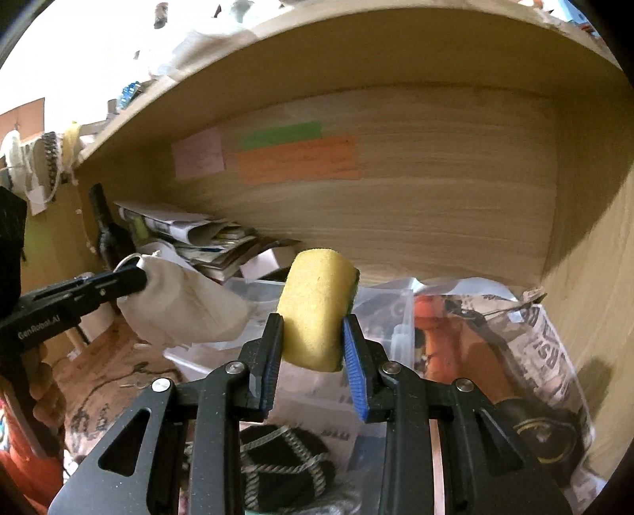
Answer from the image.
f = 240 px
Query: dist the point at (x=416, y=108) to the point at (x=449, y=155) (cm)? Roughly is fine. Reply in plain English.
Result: The distance of the point at (x=416, y=108) from the point at (x=449, y=155) is about 8 cm.
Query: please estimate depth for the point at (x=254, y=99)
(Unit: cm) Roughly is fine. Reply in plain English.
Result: Along the camera's viewing axis, the point at (x=254, y=99) is 26 cm out.
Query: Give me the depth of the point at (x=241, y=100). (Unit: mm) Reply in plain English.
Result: The point at (x=241, y=100) sits 245 mm from the camera.
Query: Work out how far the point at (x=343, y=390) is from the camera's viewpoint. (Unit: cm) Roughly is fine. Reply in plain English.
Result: Looking through the camera, the point at (x=343, y=390) is about 25 cm away.
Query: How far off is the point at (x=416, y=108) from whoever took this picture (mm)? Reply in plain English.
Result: The camera is separated from the point at (x=416, y=108) by 248 mm.
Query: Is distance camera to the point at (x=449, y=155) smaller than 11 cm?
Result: no
